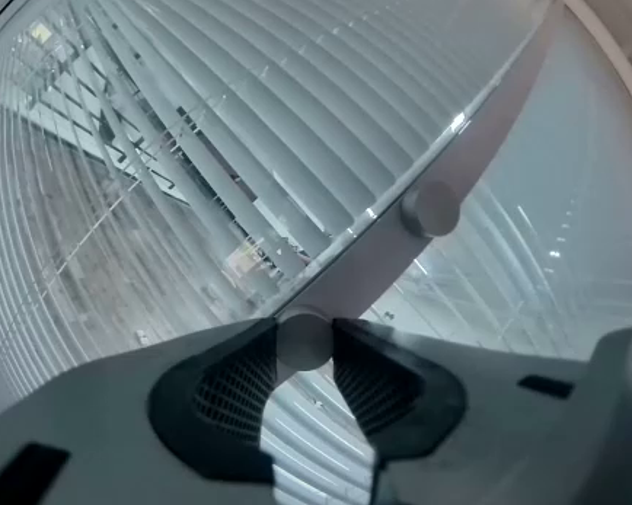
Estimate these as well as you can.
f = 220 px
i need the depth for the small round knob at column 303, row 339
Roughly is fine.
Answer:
The small round knob at column 303, row 339 lies at roughly 11 cm from the camera.
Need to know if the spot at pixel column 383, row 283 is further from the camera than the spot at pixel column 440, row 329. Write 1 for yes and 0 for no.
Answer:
0
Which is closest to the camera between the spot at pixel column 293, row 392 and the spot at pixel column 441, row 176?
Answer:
Of the spot at pixel column 293, row 392 and the spot at pixel column 441, row 176, the lower depth value goes to the spot at pixel column 441, row 176.
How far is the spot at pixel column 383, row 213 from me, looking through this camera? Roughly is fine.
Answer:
Seen from the camera, the spot at pixel column 383, row 213 lies at a depth of 12 cm.
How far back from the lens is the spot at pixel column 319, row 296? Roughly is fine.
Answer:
Measured from the camera, the spot at pixel column 319, row 296 is 12 cm away.
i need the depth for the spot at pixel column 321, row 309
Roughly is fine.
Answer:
In camera coordinates, the spot at pixel column 321, row 309 has a depth of 12 cm.
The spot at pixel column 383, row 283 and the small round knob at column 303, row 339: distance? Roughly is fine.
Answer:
A string stretched from the spot at pixel column 383, row 283 to the small round knob at column 303, row 339 would measure 5 cm.
